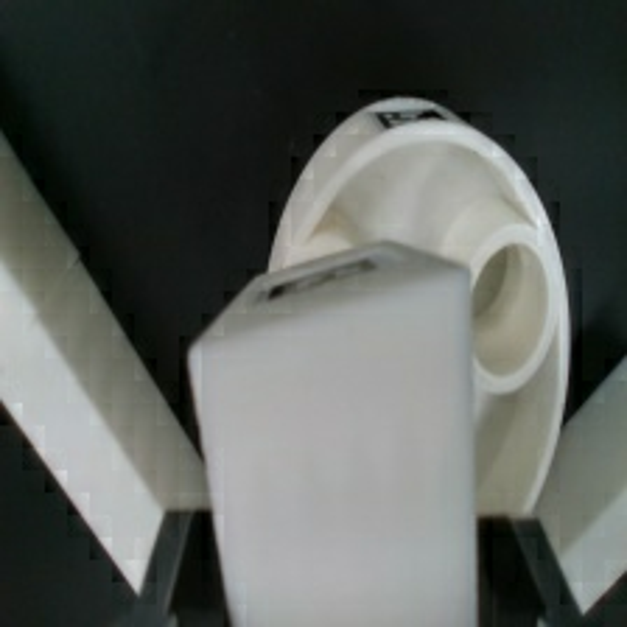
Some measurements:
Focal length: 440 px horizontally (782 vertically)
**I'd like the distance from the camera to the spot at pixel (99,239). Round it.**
Approximately 16 centimeters.

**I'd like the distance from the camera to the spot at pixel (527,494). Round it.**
Approximately 16 centimeters.

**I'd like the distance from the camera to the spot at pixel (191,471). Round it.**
Approximately 17 centimeters.

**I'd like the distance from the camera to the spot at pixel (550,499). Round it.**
Approximately 17 centimeters.

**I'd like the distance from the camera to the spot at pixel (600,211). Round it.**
Approximately 17 centimeters.

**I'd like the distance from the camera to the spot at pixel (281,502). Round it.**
Approximately 7 centimeters.

